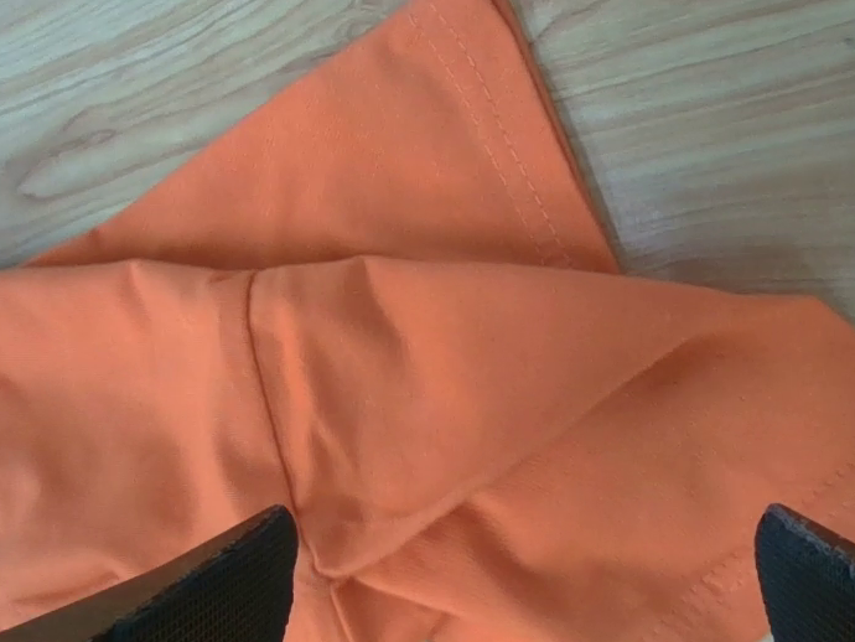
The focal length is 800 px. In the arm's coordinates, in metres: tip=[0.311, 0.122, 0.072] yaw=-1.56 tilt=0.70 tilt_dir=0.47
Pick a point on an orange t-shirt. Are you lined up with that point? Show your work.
Orange t-shirt: pixel (496, 394)
Spot straight below the gripper: (600, 453)
Offset right in the image ≈ -0.023 m
Offset up in the image ≈ 0.014 m
Image right, in the arm's axes = (cos(yaw), sin(yaw)) = (cos(-1.56), sin(-1.56)) = (0.011, -1.000)
Image up, in the arm's axes = (-sin(yaw), cos(yaw)) = (1.000, 0.011)
Move = offset right * image right + offset up * image up = -0.023 * (0.011, -1.000) + 0.014 * (1.000, 0.011) = (0.014, 0.023) m
Target = tip + move = (0.311, 0.122) + (0.014, 0.023) = (0.325, 0.145) m
Distance to move = sqrt(0.014^2 + 0.023^2) = 0.027 m
Lined up (within 0.02 m)? 0.027 >= 0.02, so no
